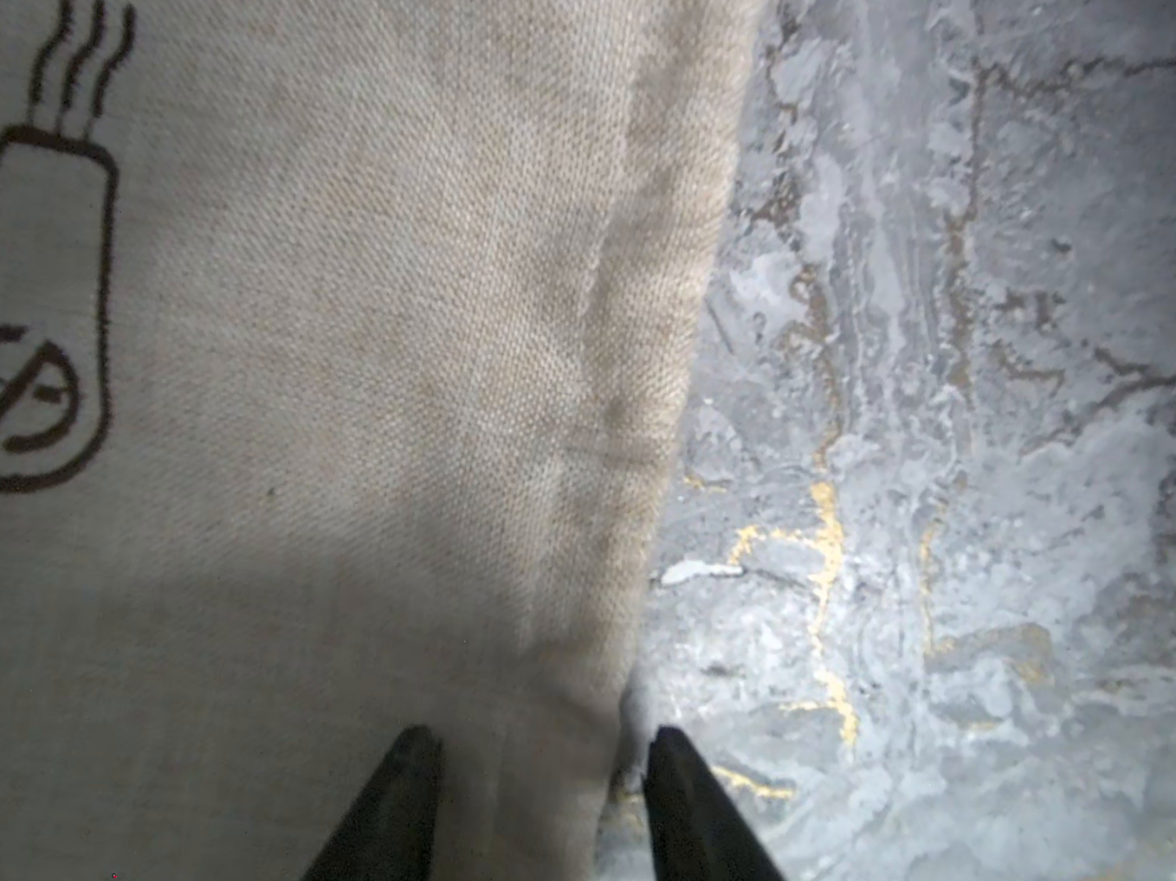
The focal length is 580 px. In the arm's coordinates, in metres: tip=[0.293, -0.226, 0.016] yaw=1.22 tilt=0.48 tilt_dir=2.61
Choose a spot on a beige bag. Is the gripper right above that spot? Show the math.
Beige bag: at (270, 398)
Spot straight below the gripper: (549, 767)
Offset right in the picture ≈ -0.044 m
Offset up in the picture ≈ 0.057 m
Picture right, in the arm's axes = (cos(yaw), sin(yaw)) = (cos(1.22), sin(1.22)) = (0.344, 0.939)
Picture up, in the arm's axes = (-sin(yaw), cos(yaw)) = (-0.939, 0.344)
Move = offset right × picture right + offset up × picture up = -0.044 × (0.344, 0.939) + 0.057 × (-0.939, 0.344) = (-0.069, -0.022) m
New position = tip + move = (0.293, -0.226) + (-0.069, -0.022) = (0.224, -0.248) m
Distance to move = √((-0.069)² + (-0.022)²) = 0.072 m
Lined up (within 0.02 m)? 0.072 ≥ 0.02, so no
